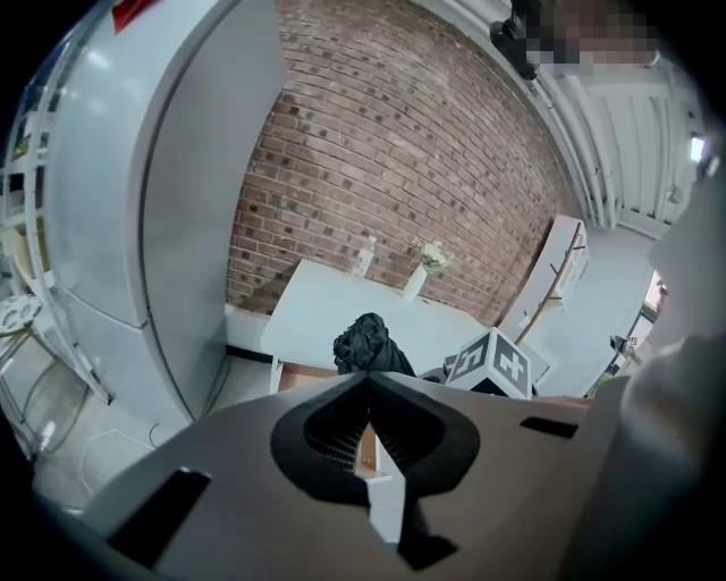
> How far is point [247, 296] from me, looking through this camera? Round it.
Close to 82 centimetres.
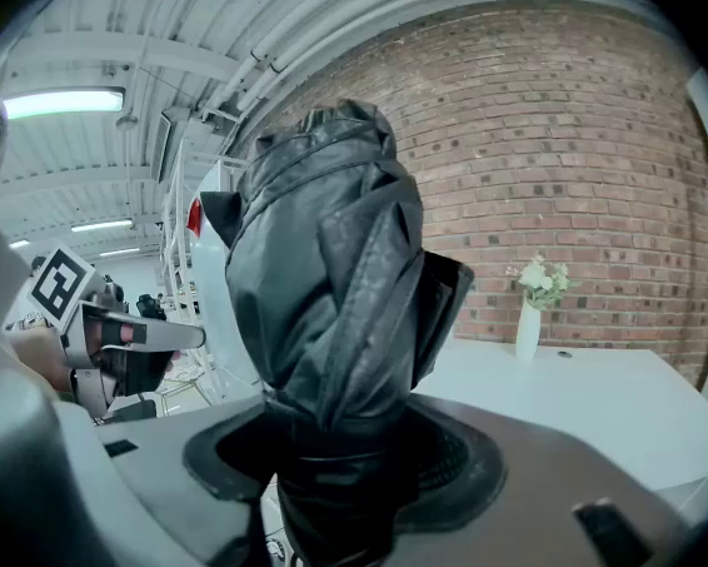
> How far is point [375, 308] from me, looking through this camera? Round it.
Close to 6 centimetres.
